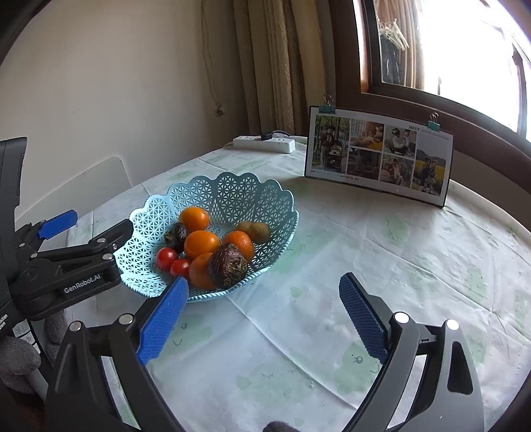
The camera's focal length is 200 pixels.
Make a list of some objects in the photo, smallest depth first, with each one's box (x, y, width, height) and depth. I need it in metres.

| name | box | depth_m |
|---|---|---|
| orange fruit | [189, 252, 26, 38] | 0.185 |
| red tomato | [170, 259, 20, 21] | 0.202 |
| orange fruit | [222, 231, 33, 31] | 0.207 |
| red tomato | [155, 247, 23, 24] | 0.208 |
| orange fruit | [184, 231, 36, 29] | 0.216 |
| brown kiwi | [246, 222, 25, 23] | 0.223 |
| orange fruit | [179, 207, 31, 26] | 0.258 |
| photo desk calendar | [305, 106, 148, 101] | 0.295 |
| light blue plastic basket | [114, 172, 185, 130] | 0.304 |
| teal binder clip | [318, 95, 18, 19] | 0.332 |
| white power strip | [233, 136, 62, 18] | 0.511 |

